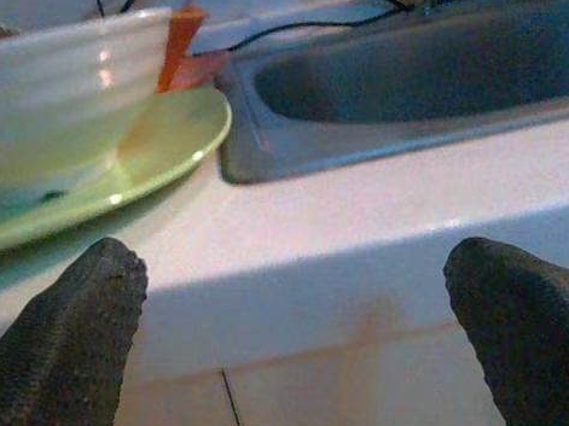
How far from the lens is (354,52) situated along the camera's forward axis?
54.0cm

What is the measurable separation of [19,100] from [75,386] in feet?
0.474

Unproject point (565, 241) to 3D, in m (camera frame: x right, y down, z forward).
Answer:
(0.091, 0.010, 0.164)

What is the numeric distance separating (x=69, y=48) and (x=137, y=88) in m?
0.049

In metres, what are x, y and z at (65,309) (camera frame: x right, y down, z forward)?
(-0.033, 0.015, 0.072)

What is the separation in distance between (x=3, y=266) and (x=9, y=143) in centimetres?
5.0

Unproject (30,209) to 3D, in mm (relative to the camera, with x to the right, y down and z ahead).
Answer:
(-110, -2, 206)

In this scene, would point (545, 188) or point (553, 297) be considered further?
point (545, 188)

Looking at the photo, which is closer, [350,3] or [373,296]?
[373,296]

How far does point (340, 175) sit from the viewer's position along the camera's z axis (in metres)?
0.196

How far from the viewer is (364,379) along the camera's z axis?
0.187m

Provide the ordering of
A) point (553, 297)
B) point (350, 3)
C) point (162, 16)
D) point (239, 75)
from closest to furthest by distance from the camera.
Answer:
point (553, 297) → point (162, 16) → point (239, 75) → point (350, 3)

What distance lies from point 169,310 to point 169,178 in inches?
2.41

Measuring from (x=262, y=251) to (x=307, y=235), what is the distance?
0.050 feet

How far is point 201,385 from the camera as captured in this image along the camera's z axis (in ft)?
0.581

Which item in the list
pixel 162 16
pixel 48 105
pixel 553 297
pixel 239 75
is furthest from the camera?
pixel 239 75

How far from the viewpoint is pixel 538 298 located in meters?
0.077

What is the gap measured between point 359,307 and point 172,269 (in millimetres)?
63

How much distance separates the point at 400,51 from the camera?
0.545 meters

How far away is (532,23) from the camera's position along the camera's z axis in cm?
54.6

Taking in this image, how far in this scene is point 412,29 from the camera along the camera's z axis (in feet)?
1.788

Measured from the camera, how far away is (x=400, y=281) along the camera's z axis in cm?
16.3

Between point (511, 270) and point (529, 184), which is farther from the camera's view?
point (529, 184)
